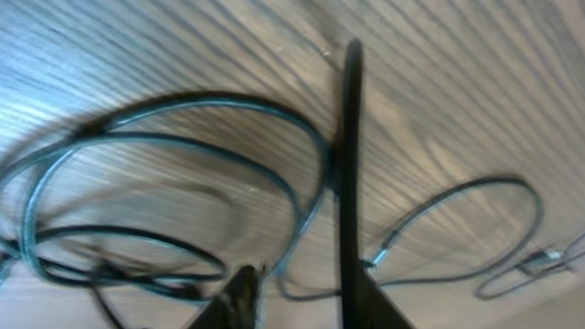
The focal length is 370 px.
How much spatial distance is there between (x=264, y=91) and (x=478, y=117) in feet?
0.422

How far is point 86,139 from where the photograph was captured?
14.7cm

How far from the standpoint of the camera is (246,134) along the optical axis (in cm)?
16.8

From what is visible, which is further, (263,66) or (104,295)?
(104,295)

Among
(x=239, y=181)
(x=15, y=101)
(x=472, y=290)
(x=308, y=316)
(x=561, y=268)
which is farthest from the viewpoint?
(x=561, y=268)

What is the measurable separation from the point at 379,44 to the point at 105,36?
10.0cm

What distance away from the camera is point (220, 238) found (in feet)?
0.763

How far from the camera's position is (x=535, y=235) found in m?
0.410

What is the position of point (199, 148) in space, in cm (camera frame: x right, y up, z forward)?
(-4.1, 0.7, 16.9)

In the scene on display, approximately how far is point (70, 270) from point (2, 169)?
91 mm

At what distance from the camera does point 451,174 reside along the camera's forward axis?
249mm

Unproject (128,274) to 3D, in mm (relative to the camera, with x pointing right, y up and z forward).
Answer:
(-102, -68, 236)

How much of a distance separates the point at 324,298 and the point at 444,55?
0.926 ft

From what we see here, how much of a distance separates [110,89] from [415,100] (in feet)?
0.439

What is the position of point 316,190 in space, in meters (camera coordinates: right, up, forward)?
(0.014, -0.015, 0.220)

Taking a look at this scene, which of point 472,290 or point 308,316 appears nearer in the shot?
point 308,316

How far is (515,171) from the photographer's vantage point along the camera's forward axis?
27.3 cm

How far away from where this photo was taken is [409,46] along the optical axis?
0.505 feet

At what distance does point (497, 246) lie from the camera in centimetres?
40.1

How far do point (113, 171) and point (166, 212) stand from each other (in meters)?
0.041

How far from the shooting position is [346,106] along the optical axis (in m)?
0.171

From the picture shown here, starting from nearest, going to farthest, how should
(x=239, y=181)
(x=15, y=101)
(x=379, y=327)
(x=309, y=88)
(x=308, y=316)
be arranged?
(x=379, y=327)
(x=15, y=101)
(x=309, y=88)
(x=239, y=181)
(x=308, y=316)
